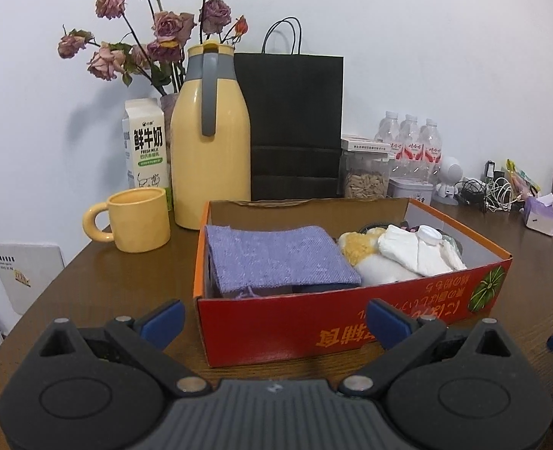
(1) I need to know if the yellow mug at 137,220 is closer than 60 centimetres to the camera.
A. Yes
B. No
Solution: A. Yes
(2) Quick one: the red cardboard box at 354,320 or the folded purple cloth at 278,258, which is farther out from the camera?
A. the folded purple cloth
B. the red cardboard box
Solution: A. the folded purple cloth
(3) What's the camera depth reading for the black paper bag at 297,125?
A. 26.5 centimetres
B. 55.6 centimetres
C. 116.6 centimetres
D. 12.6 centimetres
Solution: B. 55.6 centimetres
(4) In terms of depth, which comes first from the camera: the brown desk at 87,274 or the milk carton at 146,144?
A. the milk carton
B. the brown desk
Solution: B. the brown desk
